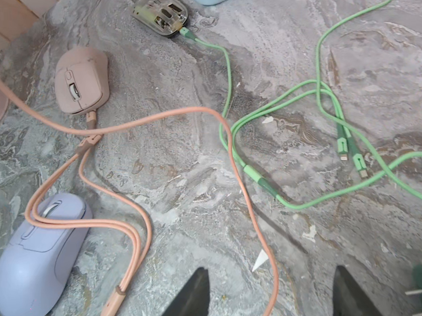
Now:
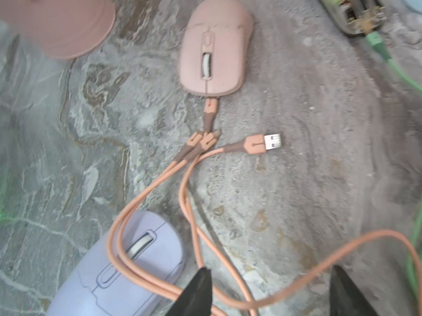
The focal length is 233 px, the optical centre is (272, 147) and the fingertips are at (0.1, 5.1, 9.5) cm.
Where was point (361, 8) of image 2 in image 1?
[167, 17]
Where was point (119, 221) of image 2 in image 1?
[32, 201]
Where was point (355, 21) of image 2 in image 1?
[168, 26]
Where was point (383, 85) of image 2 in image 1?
[197, 55]
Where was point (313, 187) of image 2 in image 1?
[166, 131]
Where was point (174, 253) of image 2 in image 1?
[77, 205]
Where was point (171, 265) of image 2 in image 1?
[75, 212]
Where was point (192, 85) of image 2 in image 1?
[70, 109]
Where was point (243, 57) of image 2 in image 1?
[102, 78]
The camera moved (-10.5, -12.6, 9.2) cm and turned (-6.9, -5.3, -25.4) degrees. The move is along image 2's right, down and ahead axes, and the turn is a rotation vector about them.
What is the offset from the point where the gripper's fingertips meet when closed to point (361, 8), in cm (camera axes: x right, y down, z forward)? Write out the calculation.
Match in image 1: (167, 17)
Lens distortion: small
Without the rotation = (167, 17) rotated by (6.9, 5.3, 25.4) degrees = (258, -49)
Shift in x = 258 − 361 = -103 px
Pixels from centre = 258 − 272 = -14 px
Depth = (focal length × move right − pixels from centre × move ahead) ÷ shift = (233 × (-10.5) − (-14) × 9.2) ÷ (-103) = (-2446.5 − (-128.8)) ÷ (-103) = -2317.7 ÷ (-103) = 22.5 cm
Right of the camera ≈ 8.6 cm
Down from the camera ≈ -12.6 cm
From the fingertips = (right, down, depth) − fingertips = (8.6, -12.6, 22.5) − (0.1, 5.1, 9.5) = (8.5, -17.7, 13.0) cm
Between the fingers? no
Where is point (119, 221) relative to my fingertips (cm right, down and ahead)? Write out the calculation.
Match in image 1: (32, 201)
Lens distortion: small
Without the rotation = (32, 201) rotated by (6.9, 5.3, 25.4) degrees = (77, 75)
Shift in y = 75 − 221 = -146 px
Pixels from centre = 75 − 147 = -72 px
Depth = (focal length × move down − pixels from centre × move ahead) ÷ shift = (233 × (-12.6) − (-72) × 9.2) ÷ (-146) = (-2935.8 − (-662.4)) ÷ (-146) = -2273.4 ÷ (-146) = 15.6 cm
Right of the camera ≈ -10.2 cm
Down from the camera ≈ 4.6 cm
From the fingertips = (right, down, depth) − fingertips = (-10.2, 4.6, 15.6) − (0.1, 5.1, 9.5) = (-10.3, -0.5, 6.1) cm
Between the fingers? no
